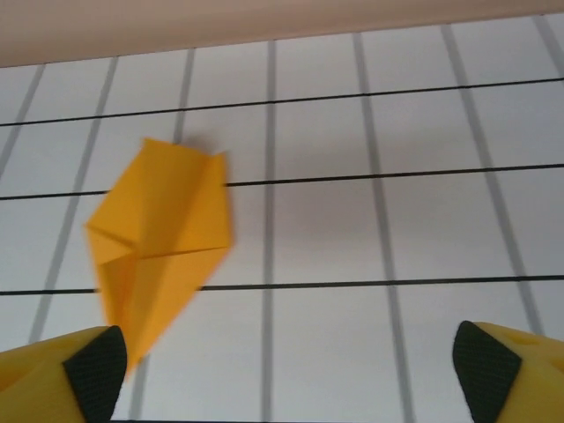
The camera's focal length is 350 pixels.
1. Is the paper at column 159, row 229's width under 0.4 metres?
yes
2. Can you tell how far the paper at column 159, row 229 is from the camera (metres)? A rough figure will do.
about 0.30 metres
